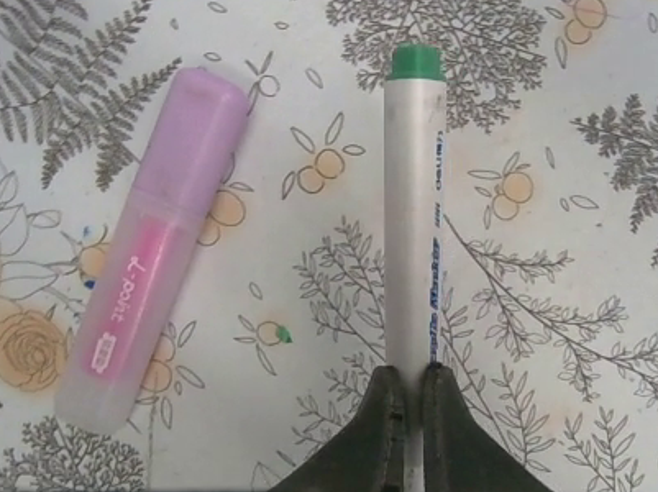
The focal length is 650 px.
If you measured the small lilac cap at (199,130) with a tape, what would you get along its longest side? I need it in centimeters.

Roughly 4.0 centimeters.

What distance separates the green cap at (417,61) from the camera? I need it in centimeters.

Roughly 13.0 centimeters.

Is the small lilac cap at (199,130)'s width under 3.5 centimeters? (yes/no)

Yes.

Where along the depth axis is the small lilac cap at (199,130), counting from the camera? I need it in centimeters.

Roughly 19.1 centimeters.

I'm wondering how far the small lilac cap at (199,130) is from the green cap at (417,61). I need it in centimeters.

Roughly 8.9 centimeters.

